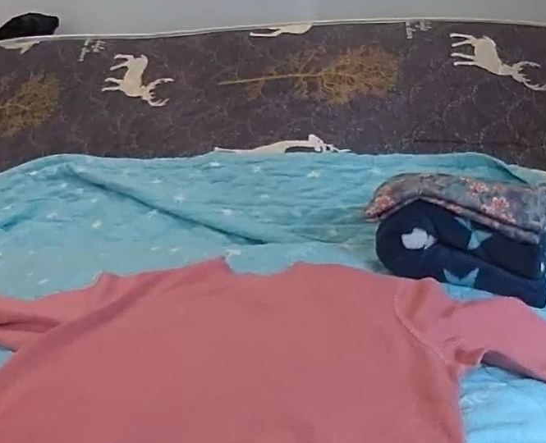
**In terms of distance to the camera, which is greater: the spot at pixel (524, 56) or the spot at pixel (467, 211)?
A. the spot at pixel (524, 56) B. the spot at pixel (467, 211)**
A. the spot at pixel (524, 56)

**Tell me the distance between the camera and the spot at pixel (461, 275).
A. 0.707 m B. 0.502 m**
B. 0.502 m

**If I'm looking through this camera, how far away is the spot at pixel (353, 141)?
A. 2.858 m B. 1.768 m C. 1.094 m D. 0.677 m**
C. 1.094 m

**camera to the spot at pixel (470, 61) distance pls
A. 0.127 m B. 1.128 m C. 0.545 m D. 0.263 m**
B. 1.128 m

